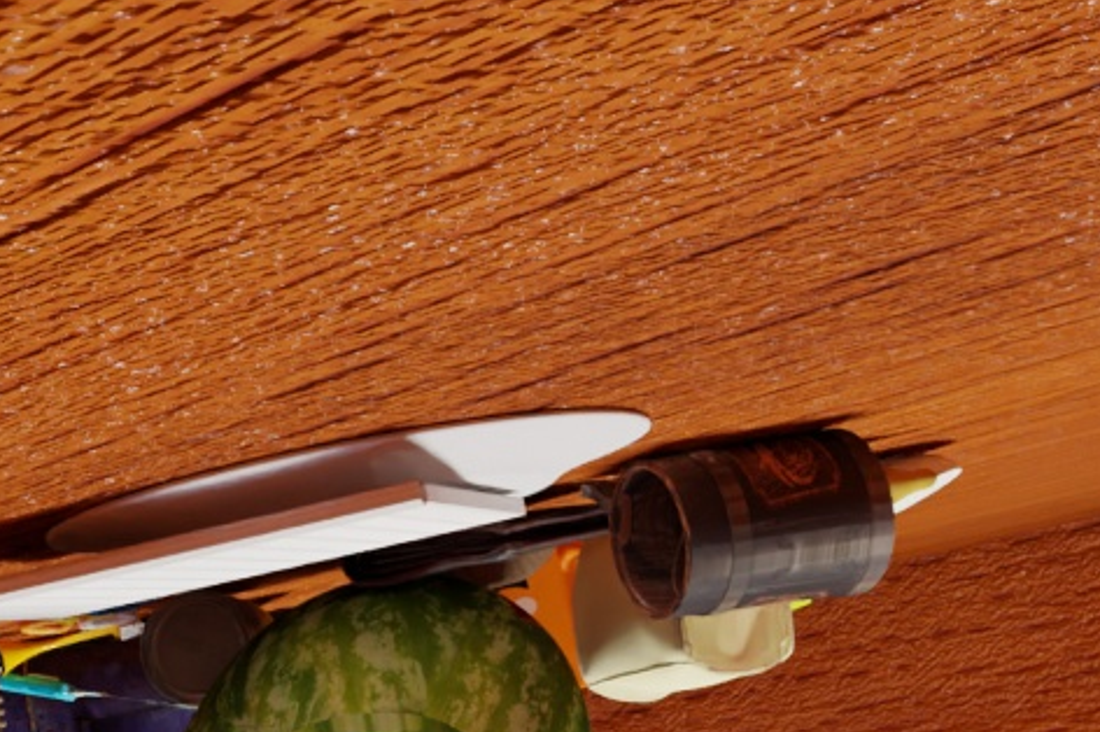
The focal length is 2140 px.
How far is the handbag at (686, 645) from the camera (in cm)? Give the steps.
Endpoints: (570, 592), (789, 658)
Real span ≈ 12.9 cm
Apparent span = sqrt((789 - 570)^2 + (658 - 592)^2) = 229 px
Distance = focal length * real span / apparent span = 2140 * 12.9 / 229 = 120.6 cm
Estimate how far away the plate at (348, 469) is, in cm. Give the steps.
Endpoints: (73, 515), (638, 439)
Real span ≈ 22.6 cm
Apparent span = sqrt((638 - 73)^2 + (515 - 439)^2) = 570 px
Distance = focal length * real span / apparent span = 2140 * 22.6 / 570 = 84.8 cm
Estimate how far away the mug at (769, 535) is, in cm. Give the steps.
Endpoints: (609, 543), (892, 503)
Real span ≈ 13.5 cm
Apparent span = sqrt((892 - 609)^2 + (543 - 503)^2) = 286 px
Distance = focal length * real span / apparent span = 2140 * 13.5 / 286 = 101.0 cm
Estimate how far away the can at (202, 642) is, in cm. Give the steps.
Endpoints: (237, 597), (156, 692)
Real span ≈ 7.2 cm
Apparent span = sqrt((237 - 156)^2 + (692 - 597)^2) = 125 px
Distance = focal length * real span / apparent span = 2140 * 7.2 / 125 = 123.3 cm
